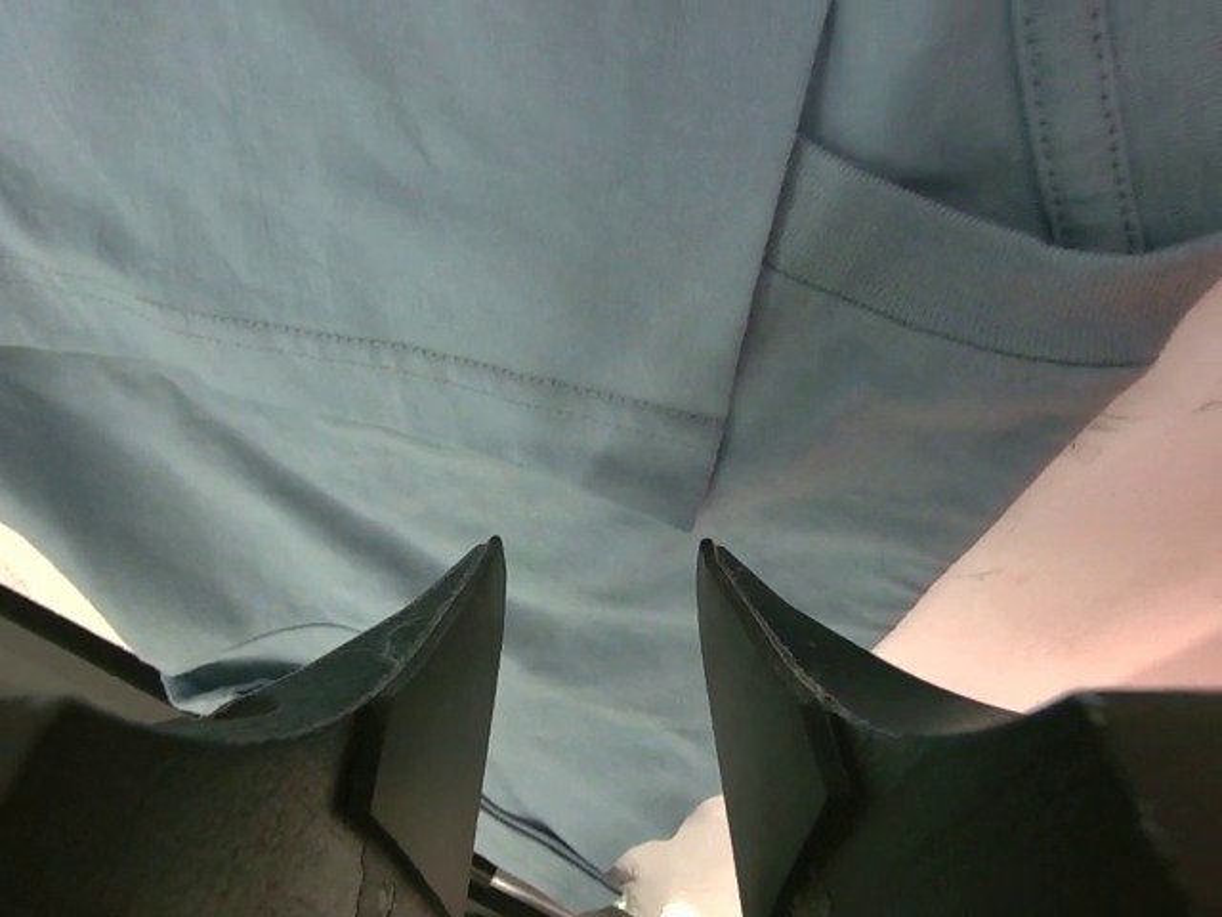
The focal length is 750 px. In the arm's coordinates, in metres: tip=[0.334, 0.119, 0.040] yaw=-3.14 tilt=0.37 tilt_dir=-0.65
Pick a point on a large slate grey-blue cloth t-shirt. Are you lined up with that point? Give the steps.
Large slate grey-blue cloth t-shirt: pixel (379, 287)
Spot straight below the gripper: (638, 472)
Gap right in the image: about -0.060 m
Gap up in the image: about 0.038 m
Image right, in the arm's axes = (cos(yaw), sin(yaw)) = (cos(-3.14), sin(-3.14)) = (-1.000, -0.002)
Image up, in the arm's axes = (-sin(yaw), cos(yaw)) = (0.002, -1.000)
Move = gap right * image right + gap up * image up = -0.060 * (-1.000, -0.002) + 0.038 * (0.002, -1.000) = (0.060, -0.038) m
Target = tip + move = (0.334, 0.119) + (0.060, -0.038) = (0.394, 0.081) m
Distance to move = sqrt(0.060^2 + (-0.038)^2) = 0.071 m
Lined up (within 0.02 m)? 0.071 >= 0.02, so no
